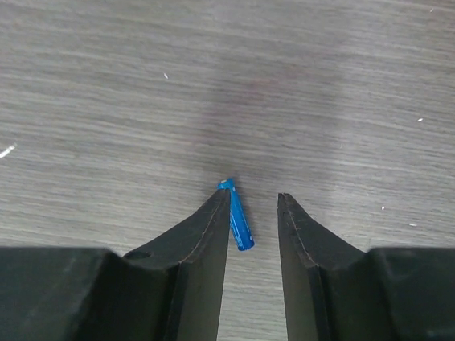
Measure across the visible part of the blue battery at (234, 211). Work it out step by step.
Real size ~ 4.3 cm
Edge pixels: (224, 180), (247, 249)
Apparent size = sqrt((247 - 224)**2 + (249 - 180)**2) = 73 px
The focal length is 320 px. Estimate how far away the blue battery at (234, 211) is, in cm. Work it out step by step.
Depth = focal length * real size / apparent size = 320 * 4.3 / 73 = 18.8 cm
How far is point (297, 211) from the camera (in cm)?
11.4
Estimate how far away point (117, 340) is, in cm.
4.0
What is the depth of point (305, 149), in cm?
18.9
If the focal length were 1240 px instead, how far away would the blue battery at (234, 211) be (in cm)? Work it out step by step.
Depth = focal length * real size / apparent size = 1240 * 4.3 / 73 = 73.0 cm
